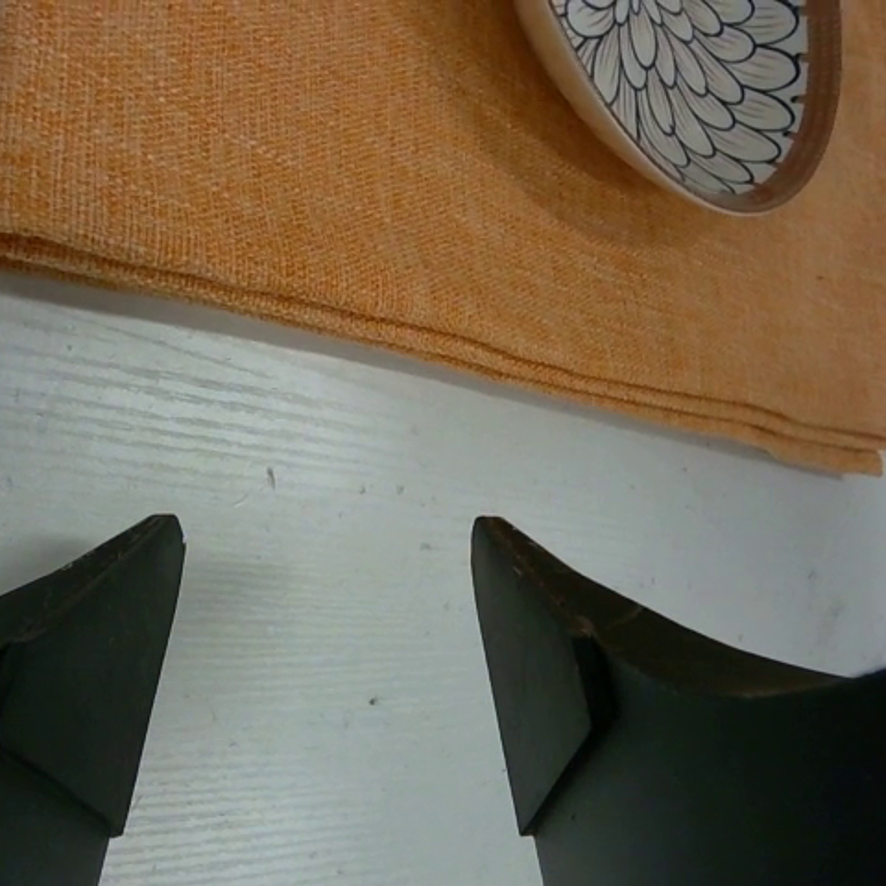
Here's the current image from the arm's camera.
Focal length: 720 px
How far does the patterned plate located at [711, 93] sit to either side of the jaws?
6.0 inches to the right.

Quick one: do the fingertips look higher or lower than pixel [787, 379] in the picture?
Lower.

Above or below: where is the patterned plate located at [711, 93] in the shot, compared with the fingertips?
Above.

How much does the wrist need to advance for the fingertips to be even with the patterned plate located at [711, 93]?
8.8 inches.

